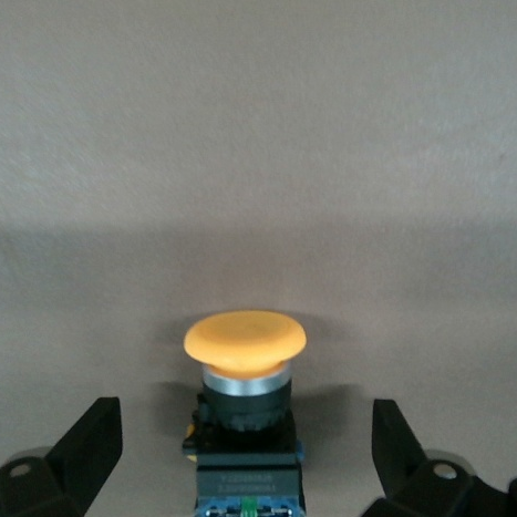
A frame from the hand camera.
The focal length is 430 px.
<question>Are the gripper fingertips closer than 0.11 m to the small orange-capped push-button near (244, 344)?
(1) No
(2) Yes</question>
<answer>2</answer>
